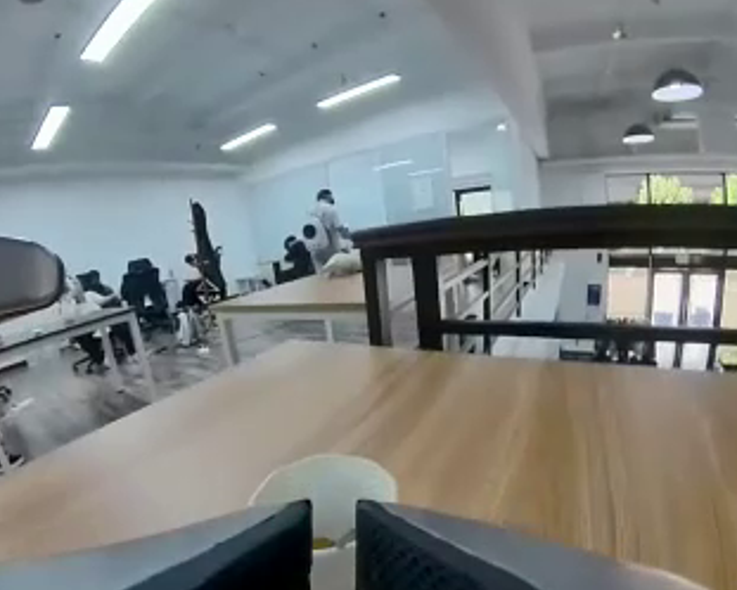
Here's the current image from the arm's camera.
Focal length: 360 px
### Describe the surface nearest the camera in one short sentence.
It is a light brown tabletop with a wood grain.

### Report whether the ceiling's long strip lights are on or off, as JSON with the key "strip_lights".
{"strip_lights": "on"}

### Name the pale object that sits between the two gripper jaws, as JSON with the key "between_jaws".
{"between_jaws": "cup"}

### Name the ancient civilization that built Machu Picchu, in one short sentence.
Machu Picchu was built by the Inca.

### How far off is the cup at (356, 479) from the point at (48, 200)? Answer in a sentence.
The distance is about 20.6 feet.

